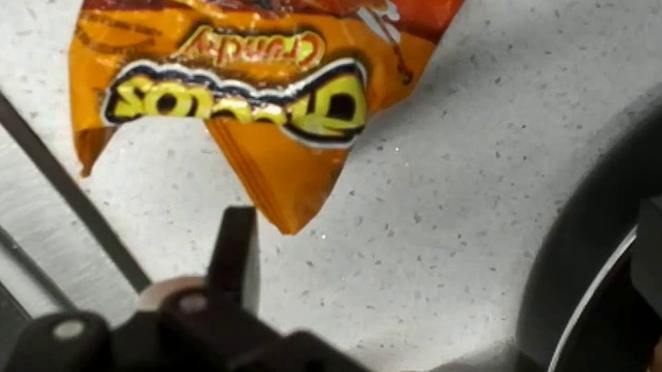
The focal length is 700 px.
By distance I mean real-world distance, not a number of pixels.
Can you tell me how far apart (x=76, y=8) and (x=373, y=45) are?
10.5cm

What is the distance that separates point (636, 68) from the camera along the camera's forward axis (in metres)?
0.273

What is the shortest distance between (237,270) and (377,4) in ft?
0.317

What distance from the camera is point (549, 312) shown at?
0.265m

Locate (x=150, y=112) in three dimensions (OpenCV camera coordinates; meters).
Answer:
(-0.047, -0.019, 0.180)

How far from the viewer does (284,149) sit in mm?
190

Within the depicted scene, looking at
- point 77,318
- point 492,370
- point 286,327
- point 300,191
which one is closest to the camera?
point 77,318

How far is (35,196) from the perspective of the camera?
253 millimetres

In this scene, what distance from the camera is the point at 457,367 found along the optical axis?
0.335 m

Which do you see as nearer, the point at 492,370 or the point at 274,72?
the point at 274,72

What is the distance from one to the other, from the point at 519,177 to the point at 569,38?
5.9cm

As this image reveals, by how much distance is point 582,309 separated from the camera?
0.244 m

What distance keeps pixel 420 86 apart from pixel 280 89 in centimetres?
9.6

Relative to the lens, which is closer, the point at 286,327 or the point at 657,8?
the point at 657,8

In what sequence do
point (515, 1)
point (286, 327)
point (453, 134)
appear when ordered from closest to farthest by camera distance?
point (515, 1)
point (453, 134)
point (286, 327)

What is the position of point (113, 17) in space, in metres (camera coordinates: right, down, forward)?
(-0.058, -0.045, 0.185)

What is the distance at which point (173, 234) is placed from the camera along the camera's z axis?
0.273 meters

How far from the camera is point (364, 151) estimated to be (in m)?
0.269

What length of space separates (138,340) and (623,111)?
9.08 inches

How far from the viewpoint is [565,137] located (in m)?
0.283

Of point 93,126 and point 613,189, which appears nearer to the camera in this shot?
point 93,126

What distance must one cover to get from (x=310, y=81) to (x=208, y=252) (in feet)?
0.404

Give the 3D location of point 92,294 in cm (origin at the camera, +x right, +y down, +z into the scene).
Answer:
(-9.5, 4.3, 27.9)
